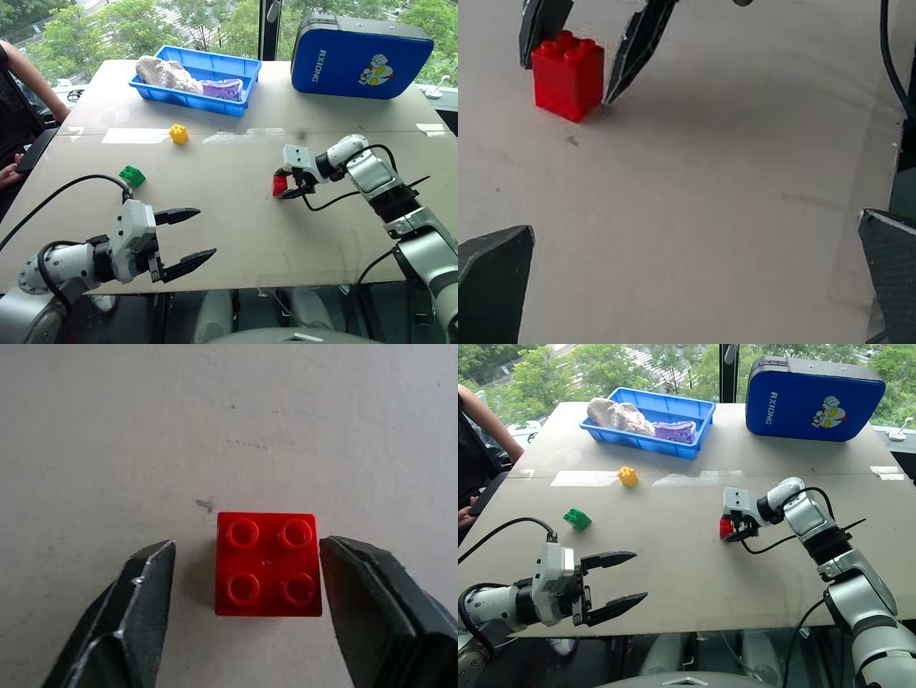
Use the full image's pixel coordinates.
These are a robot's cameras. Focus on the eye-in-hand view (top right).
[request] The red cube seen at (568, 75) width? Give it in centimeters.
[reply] ~4.1 cm
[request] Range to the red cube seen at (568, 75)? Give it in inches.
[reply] ~10.2 in
